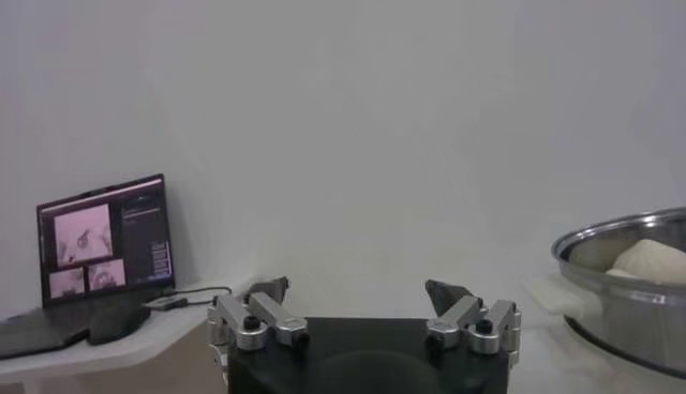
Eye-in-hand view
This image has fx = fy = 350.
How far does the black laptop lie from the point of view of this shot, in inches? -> 31.5 inches.
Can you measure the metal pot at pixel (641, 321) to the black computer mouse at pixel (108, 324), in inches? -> 24.6 inches.
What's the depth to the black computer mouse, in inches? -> 19.7 inches.
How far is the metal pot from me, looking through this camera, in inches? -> 11.0 inches.
